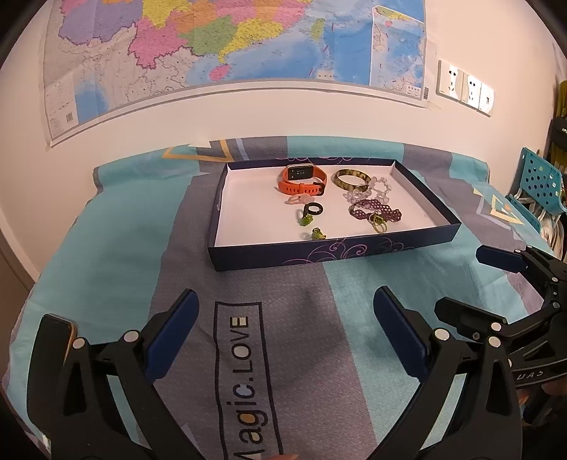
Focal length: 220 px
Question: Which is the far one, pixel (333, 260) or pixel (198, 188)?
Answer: pixel (198, 188)

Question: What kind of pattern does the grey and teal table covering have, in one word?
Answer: Stripes

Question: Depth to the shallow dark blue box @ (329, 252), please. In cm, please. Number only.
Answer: 20.2

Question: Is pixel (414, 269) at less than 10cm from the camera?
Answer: no

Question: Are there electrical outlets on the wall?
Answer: Yes, to the right of the map.

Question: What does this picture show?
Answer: A shallow tray holding a watch with an orange band, bracelets and other small accessories sits on a cloth-covered table below a wall map, with black gripper parts in the foreground.

